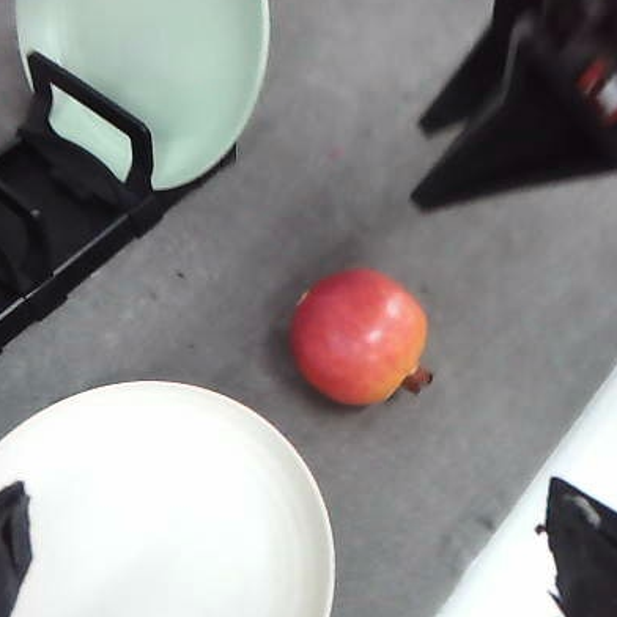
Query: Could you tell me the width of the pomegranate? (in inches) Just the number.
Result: 3.1
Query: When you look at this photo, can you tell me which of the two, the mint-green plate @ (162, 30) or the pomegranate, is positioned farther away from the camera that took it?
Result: mint-green plate
